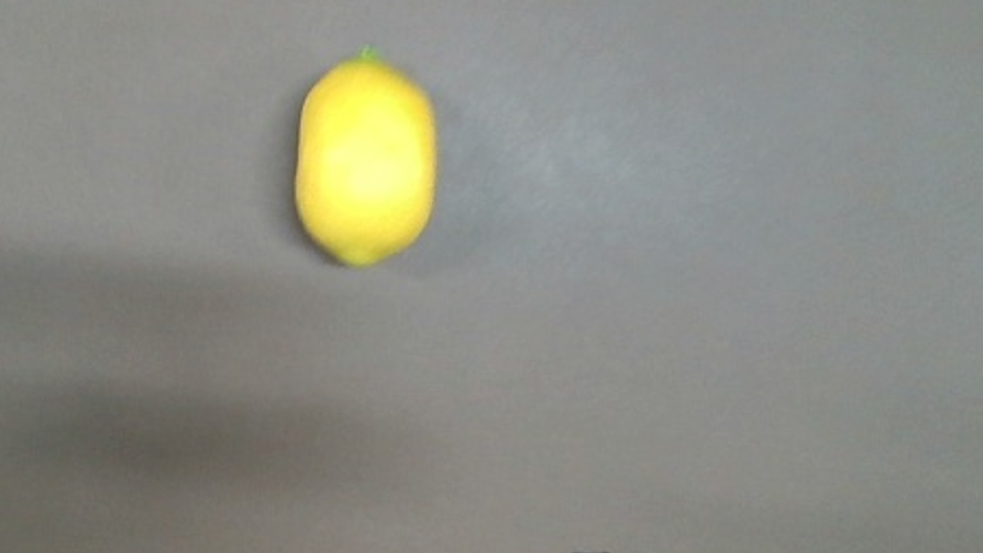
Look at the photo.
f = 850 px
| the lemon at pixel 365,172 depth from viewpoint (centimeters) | 32.9 |
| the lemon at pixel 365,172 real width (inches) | 2.1 |
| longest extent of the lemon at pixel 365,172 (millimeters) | 85 |
